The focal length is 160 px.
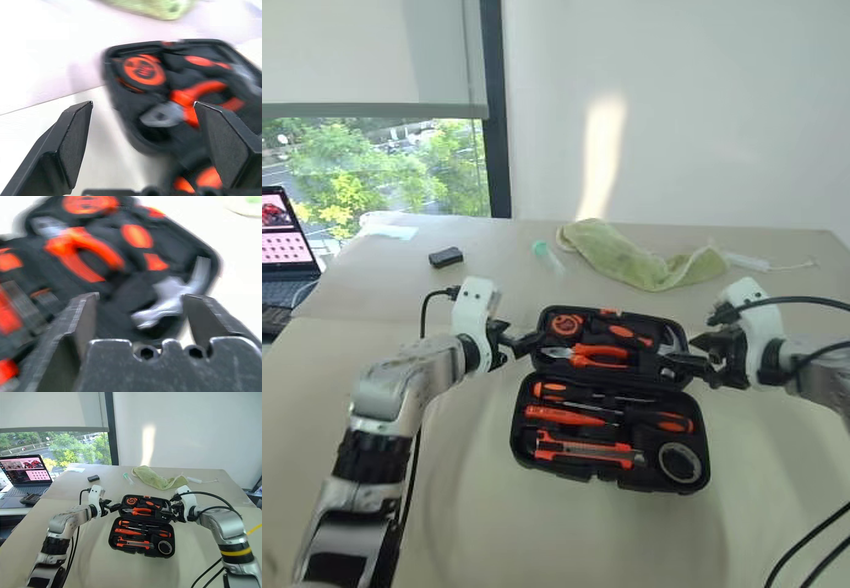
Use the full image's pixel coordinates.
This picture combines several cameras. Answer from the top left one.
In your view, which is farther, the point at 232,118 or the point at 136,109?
the point at 136,109

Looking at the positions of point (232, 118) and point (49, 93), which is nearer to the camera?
point (232, 118)

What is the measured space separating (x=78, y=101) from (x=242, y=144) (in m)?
0.132

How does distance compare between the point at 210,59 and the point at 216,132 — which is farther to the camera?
the point at 210,59

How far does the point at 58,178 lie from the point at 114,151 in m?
0.076

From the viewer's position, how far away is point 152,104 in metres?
0.156

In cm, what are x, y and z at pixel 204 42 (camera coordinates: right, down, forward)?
(10.9, -8.4, 23.9)

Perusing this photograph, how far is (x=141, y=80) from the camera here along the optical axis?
16.9 cm

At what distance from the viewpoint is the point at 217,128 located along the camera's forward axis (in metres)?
0.080

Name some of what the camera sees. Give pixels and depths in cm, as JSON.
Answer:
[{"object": "pliers", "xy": [180, 104], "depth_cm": 16.1}]

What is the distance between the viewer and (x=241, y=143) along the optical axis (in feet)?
0.210

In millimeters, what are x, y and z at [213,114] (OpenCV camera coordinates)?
(43, 8, 83)

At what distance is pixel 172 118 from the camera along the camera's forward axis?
148 millimetres

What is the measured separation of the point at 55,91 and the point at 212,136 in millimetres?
136

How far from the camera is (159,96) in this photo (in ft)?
0.535

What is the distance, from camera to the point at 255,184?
0.061 metres

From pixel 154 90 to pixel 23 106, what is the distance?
0.121 meters

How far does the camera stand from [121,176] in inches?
5.04
